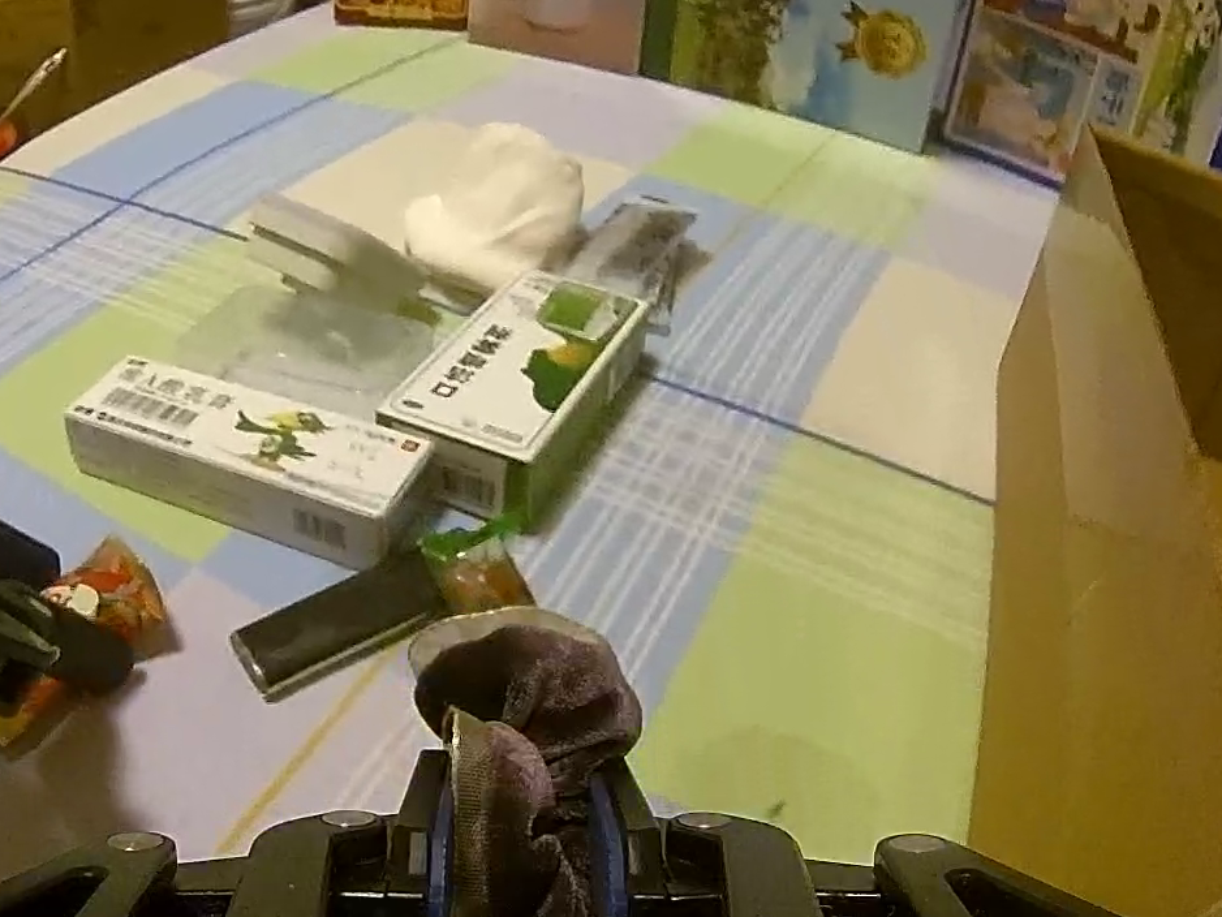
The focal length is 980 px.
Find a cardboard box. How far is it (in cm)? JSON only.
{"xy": [330, 486], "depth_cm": 29.0}
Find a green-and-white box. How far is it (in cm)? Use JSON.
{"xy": [511, 399], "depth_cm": 31.9}
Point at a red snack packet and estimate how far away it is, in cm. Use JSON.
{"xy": [113, 586], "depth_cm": 26.7}
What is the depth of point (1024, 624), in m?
0.257
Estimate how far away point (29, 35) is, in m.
1.044
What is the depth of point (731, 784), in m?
0.255
